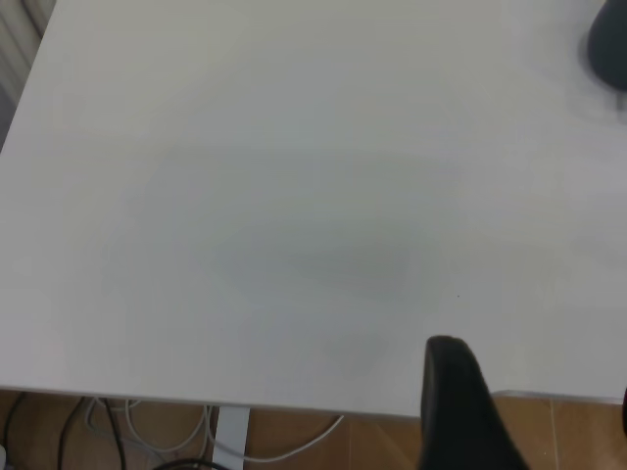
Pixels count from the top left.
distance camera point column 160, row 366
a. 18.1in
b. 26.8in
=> a. 18.1in
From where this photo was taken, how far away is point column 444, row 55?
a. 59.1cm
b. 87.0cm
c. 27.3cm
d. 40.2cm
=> a. 59.1cm
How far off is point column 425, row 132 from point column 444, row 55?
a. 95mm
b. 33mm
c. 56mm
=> a. 95mm
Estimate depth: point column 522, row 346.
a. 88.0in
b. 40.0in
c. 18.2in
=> c. 18.2in
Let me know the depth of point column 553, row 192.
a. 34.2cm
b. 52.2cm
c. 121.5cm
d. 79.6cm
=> b. 52.2cm
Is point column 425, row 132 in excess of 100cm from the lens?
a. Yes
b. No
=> b. No
